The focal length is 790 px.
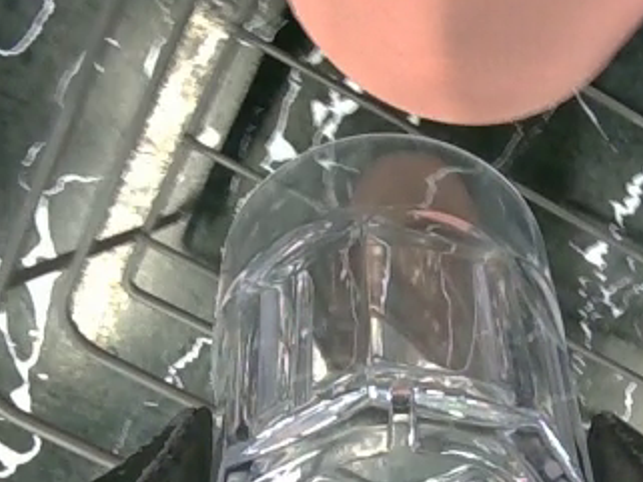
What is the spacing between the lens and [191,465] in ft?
0.378

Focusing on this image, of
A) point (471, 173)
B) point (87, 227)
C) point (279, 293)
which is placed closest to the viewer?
point (279, 293)

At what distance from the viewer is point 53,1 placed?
0.234m

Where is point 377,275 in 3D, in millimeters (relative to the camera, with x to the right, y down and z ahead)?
(10, 6, 136)

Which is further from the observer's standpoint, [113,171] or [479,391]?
[113,171]

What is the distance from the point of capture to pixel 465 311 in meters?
0.131

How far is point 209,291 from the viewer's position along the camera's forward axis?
0.247m

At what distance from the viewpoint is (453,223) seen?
0.495 ft

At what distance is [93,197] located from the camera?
245mm

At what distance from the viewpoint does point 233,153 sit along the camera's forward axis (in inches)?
9.30

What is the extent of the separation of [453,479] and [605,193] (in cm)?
13.1

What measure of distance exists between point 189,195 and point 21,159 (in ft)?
0.165

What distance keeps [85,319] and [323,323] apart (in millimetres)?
145

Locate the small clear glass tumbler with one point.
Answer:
(399,397)

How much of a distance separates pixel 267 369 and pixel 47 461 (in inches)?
6.70

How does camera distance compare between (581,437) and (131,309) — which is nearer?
(581,437)

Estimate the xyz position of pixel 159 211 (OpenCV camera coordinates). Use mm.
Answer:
(-48, -8, 243)

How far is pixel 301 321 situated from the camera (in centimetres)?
13.4
